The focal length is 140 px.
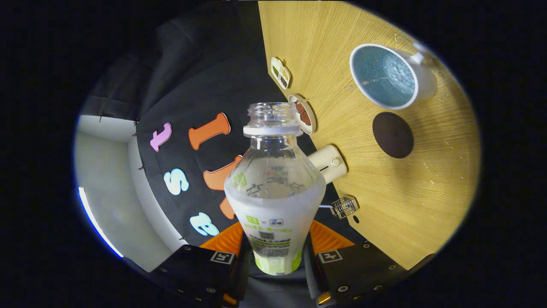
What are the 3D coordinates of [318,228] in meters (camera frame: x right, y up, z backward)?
(0.038, -0.072, -0.110)

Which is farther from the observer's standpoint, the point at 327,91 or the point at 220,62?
the point at 220,62

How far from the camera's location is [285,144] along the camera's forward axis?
7.8cm

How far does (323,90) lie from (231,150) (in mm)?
594

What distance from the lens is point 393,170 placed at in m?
0.220

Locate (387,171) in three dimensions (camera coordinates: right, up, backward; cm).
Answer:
(24.9, -3.2, -24.1)

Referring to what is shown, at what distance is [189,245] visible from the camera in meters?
0.068

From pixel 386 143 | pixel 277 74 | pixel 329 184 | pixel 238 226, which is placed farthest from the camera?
pixel 329 184

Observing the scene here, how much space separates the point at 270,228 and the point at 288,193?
2.8 centimetres

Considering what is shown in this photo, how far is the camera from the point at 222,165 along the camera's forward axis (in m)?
0.760

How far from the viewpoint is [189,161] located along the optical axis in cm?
77.8

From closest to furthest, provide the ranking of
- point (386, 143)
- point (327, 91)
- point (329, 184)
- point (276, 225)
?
point (276, 225), point (386, 143), point (327, 91), point (329, 184)

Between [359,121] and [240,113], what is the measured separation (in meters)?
0.657

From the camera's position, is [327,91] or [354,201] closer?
[327,91]

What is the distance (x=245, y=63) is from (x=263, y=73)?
0.612 ft

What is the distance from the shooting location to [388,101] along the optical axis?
0.110m

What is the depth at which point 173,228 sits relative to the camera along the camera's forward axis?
0.828m

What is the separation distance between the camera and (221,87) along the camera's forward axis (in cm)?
75.1

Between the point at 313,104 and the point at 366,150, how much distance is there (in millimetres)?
258

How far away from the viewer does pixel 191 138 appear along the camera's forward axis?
30.35 inches

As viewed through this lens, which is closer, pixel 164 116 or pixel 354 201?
pixel 354 201

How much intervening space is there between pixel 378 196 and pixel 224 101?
3.021 ft

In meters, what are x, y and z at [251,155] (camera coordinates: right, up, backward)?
(-0.015, 0.003, -0.080)
